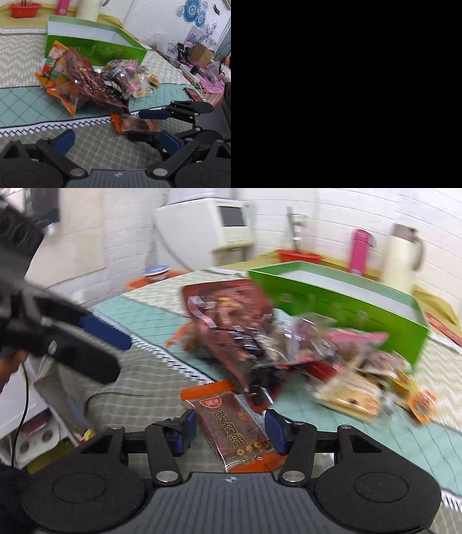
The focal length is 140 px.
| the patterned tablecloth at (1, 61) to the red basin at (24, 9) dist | 42 centimeters |
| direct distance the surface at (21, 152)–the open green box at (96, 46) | 29 centimeters |
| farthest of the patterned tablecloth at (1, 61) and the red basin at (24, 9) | the red basin |
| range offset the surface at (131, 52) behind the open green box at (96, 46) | 6 centimeters |
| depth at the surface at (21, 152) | 7 centimeters |
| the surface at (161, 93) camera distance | 38 centimeters |
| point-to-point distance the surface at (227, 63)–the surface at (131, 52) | 296 centimeters |
